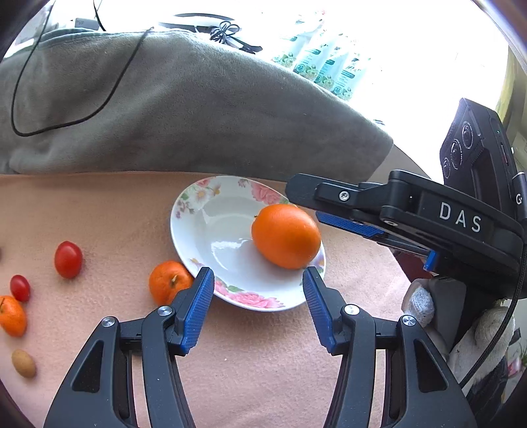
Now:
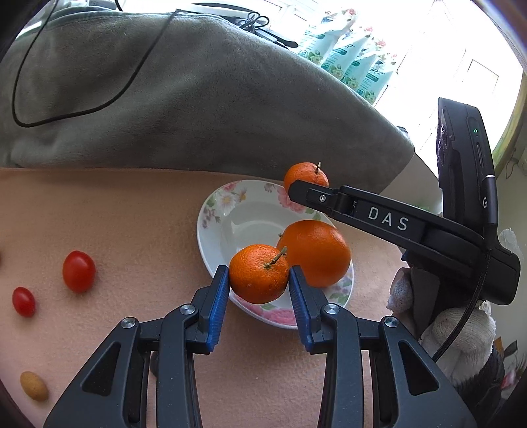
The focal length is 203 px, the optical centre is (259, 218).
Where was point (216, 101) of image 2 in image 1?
[186, 107]
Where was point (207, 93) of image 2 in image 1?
[177, 100]
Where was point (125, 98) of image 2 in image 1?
[108, 109]
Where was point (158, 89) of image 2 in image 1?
[135, 100]
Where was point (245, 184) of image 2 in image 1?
[219, 179]
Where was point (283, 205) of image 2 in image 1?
[256, 199]
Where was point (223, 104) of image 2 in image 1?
[192, 109]
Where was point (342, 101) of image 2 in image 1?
[308, 97]
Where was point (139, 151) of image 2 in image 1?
[122, 155]
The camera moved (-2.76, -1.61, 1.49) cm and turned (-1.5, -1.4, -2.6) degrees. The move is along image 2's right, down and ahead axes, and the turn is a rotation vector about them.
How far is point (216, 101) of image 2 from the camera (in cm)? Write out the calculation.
Same point in image 1: (186, 107)
Lens distortion: too large to triangulate
Estimated depth: about 16.8 cm
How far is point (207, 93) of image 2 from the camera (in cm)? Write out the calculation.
Same point in image 1: (177, 100)
Lens distortion: too large to triangulate
Estimated depth: about 15.8 cm
